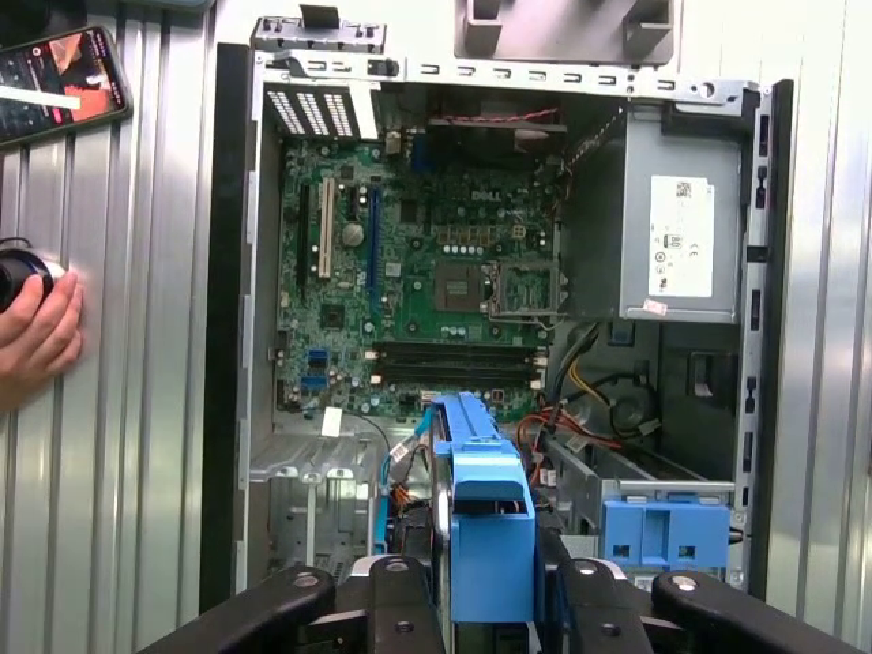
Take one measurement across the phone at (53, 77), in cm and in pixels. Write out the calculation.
Real size ≈ 8.0 cm
Opposite edges: (44, 40), (67, 129)
Size in pixels = √((67 - 44)² + (129 - 40)²) = 92 px
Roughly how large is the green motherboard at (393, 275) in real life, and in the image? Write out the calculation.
Real size ≈ 24.8 cm
Opposite edges: (279, 270), (561, 283)
Size in pixels = √((561 - 279)² + (283 - 270)²) = 282 px
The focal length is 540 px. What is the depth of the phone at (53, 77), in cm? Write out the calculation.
Distance from the camera = focal length · real size / size in pixels = 540 · 8.0 / 92 = 47.0 cm
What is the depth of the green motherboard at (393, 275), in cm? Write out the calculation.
Distance from the camera = focal length · real size / size in pixels = 540 · 24.8 / 282 = 47.5 cm
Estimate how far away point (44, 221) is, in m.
0.487
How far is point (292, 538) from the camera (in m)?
0.498
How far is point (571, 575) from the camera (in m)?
0.108
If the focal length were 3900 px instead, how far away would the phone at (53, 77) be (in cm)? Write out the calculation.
Distance from the camera = focal length · real size / size in pixels = 3900 · 8.0 / 92 = 339.1 cm
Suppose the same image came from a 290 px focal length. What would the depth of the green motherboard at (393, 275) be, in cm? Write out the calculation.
Distance from the camera = focal length · real size / size in pixels = 290 · 24.8 / 282 = 25.5 cm
